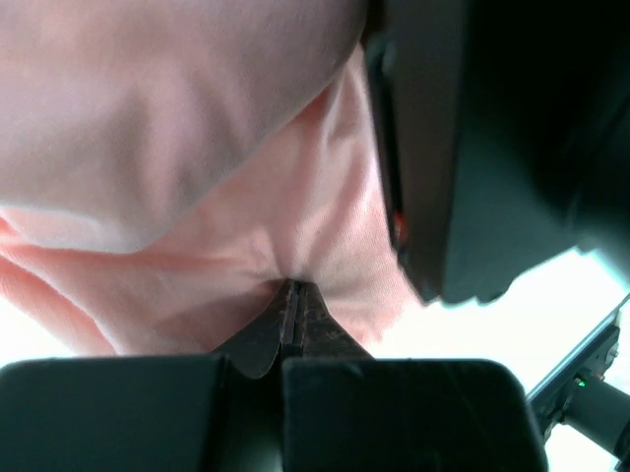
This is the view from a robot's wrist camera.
Q1. Is pixel [240, 76] at less than 7.6 centimeters from the camera? Write 1 for yes and 0 for no.
A1. 0

Q2. depth of pixel [59, 368]
(Unit: cm) Number only.
A2. 3.4

Q3. Find the distance between pixel [493, 60] and the camera. (Unit: cm) Number only.
A3. 3.6

Q4. Pixel [59, 368] and pixel [281, 334]: distance? (Unit: cm) Number only.
A4. 5.7

Q5. Depth reading at pixel [281, 334]? (Unit: cm) Number only.
A5. 8.8

Q6. Tell me how far into the scene pixel [206, 106] sits, measured from the camera. (Unit: cm) Number only.
A6. 10.4

Q7. What's the distance from my viewpoint to pixel [110, 187]? (Unit: cm) Number only.
A7. 10.6

Q8. From this vantage point, how far off is pixel [356, 82]? (Unit: cm) Number only.
A8. 12.6

